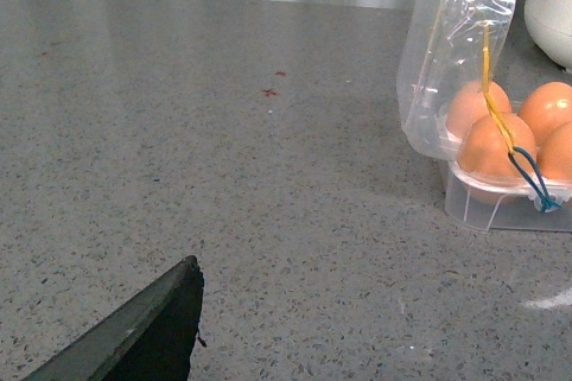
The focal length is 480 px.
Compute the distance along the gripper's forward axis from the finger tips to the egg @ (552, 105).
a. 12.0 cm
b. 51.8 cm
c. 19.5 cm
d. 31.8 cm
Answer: c
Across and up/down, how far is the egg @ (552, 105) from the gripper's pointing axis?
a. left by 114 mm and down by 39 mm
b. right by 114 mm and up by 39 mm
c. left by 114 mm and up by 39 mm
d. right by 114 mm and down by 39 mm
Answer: d
